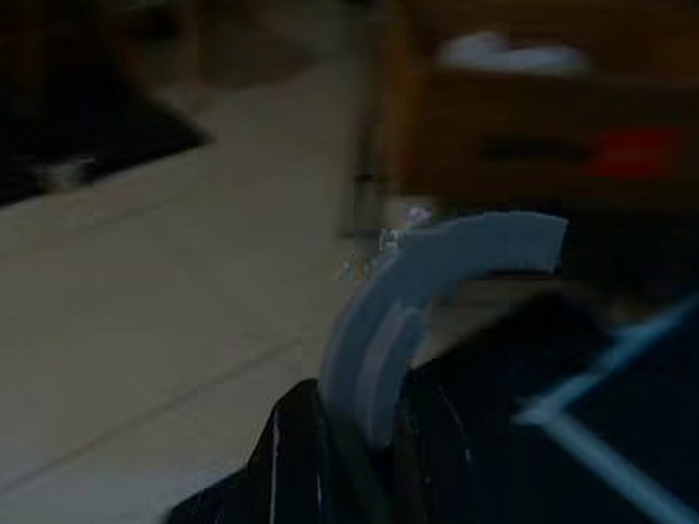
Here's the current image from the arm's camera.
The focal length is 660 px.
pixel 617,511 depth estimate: 0.955 m
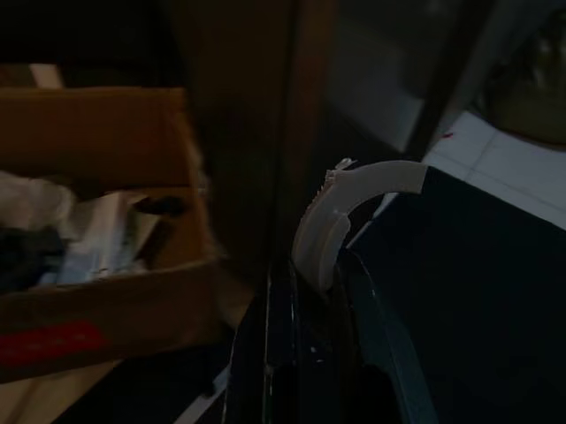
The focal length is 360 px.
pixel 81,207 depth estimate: 0.476 m
